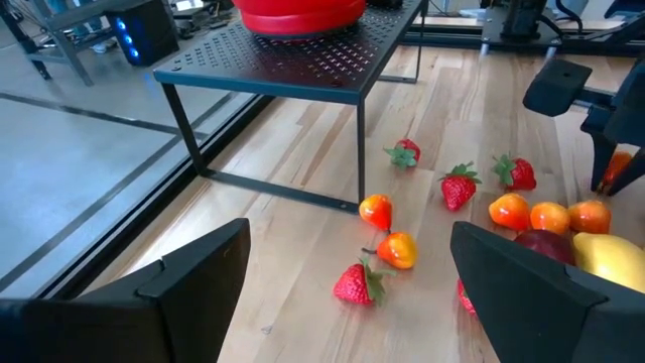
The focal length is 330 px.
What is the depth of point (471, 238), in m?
0.10
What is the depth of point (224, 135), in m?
0.45
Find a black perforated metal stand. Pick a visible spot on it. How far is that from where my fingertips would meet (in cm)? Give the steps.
Where the fingertips would meet: at (354, 241), depth ≈ 11.0 cm
Black perforated metal stand: at (326, 70), depth ≈ 28.7 cm
Ahead = object depth − fingertip depth = 28.7 − 11.0 = 17.7 cm
Right of the fingertips ≈ -0.9 cm
Down from the fingertips ≈ -12.0 cm
Total distance = √(ahead² + right² + down²) = √(17.7² + (-0.9)² + (-12.0)²) = 21.4 cm
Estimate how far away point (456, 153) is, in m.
0.40
